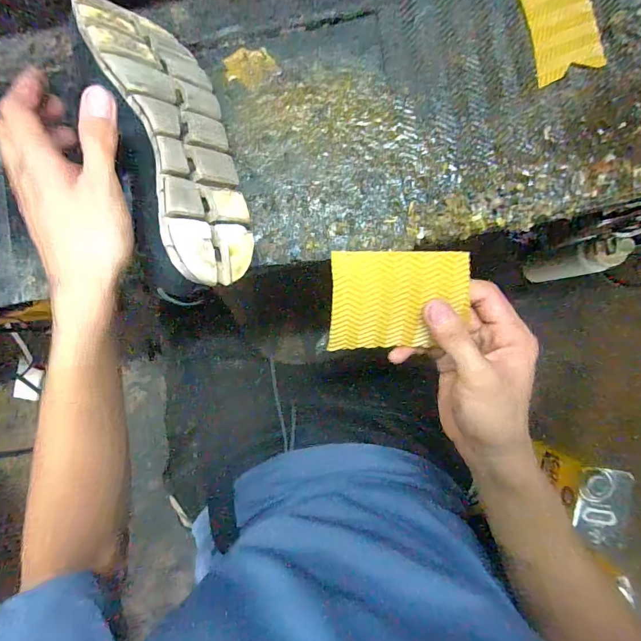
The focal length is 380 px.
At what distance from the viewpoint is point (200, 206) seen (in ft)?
0.998

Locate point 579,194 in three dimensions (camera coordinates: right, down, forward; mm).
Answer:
(247, -120, 378)

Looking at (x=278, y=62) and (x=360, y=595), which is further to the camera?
(x=278, y=62)

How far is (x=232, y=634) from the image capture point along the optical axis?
24.2 centimetres

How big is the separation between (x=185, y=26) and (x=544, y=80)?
354 mm

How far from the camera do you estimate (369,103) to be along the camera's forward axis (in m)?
0.386

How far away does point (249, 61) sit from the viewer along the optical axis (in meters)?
0.385

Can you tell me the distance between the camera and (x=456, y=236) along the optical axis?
38.7 cm

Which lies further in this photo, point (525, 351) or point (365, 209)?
point (365, 209)

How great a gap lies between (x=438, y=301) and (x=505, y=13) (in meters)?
0.325

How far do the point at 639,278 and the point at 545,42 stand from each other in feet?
1.920

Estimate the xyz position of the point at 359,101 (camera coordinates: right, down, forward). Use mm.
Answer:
(38, -219, 387)

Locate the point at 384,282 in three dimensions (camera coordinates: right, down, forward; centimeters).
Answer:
(4.7, -2.8, 28.3)

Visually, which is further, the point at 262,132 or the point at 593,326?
the point at 593,326

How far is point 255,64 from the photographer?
1.267 feet

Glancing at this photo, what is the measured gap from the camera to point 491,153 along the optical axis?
0.382m

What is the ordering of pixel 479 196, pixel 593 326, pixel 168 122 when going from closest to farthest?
pixel 168 122 < pixel 479 196 < pixel 593 326

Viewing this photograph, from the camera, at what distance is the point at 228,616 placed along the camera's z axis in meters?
0.255

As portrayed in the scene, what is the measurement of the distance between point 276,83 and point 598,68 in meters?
0.318

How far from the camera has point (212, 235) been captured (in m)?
0.307

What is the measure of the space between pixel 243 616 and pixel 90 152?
0.329 metres

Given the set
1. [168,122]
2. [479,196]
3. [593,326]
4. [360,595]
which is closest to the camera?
[360,595]

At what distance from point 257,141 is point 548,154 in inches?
11.17
